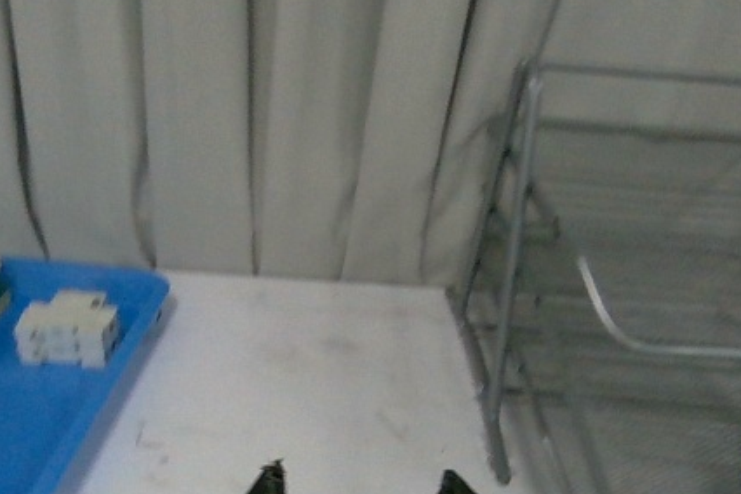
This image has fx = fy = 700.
* **the white block grasp width:** 3.2 inches
